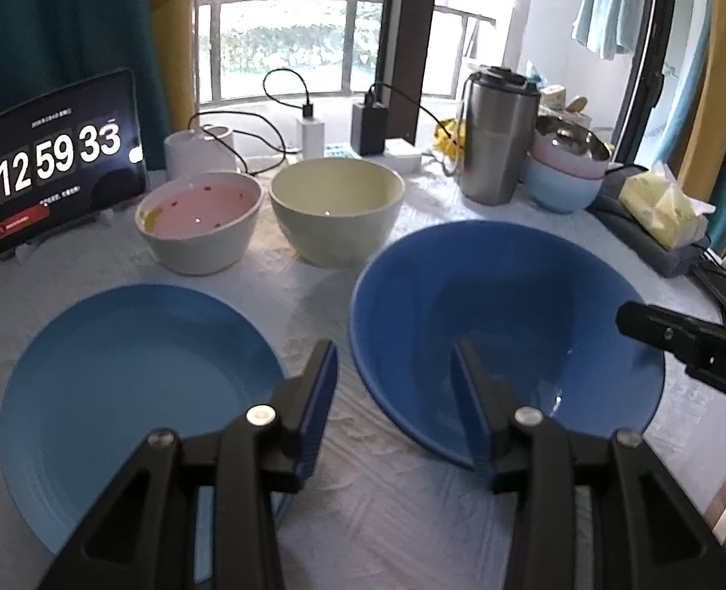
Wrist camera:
The camera depth at pixel column 93, row 234 is 312 mm.
The camera depth at pixel column 193, row 395 is 197 mm.
The camera depth at pixel column 472, row 136 is 365 mm.
The camera depth at pixel column 491, row 216 is 391 mm.
The camera depth at pixel column 442, row 39 is 1728 mm.
The camera depth at pixel column 223, row 272 is 291 mm.
